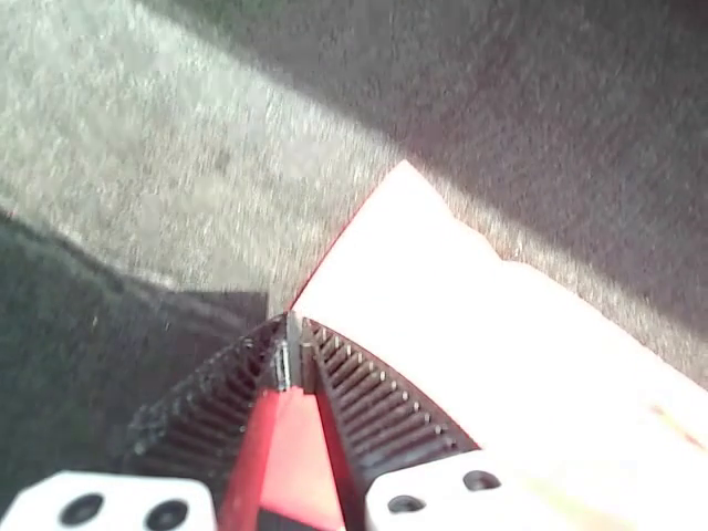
Q1. What's the difference between how far pixel <372, 387> is and how far pixel <482, 492> is from the camera?
A1. 2.8 cm.

Q2. From this vantage point, how far off is pixel <590, 104>?
A2. 20.2 cm.

Q3. How big is the depth gap between pixel <293, 215> and pixel <230, 406>?
A3. 10.8 cm.

